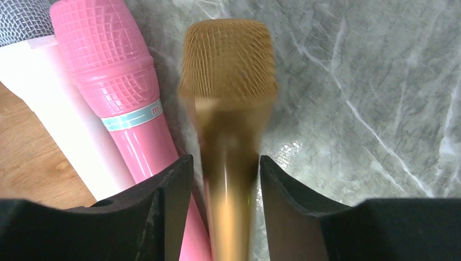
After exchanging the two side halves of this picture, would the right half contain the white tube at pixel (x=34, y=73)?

yes

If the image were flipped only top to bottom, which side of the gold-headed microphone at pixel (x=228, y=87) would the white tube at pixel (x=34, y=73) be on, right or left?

left

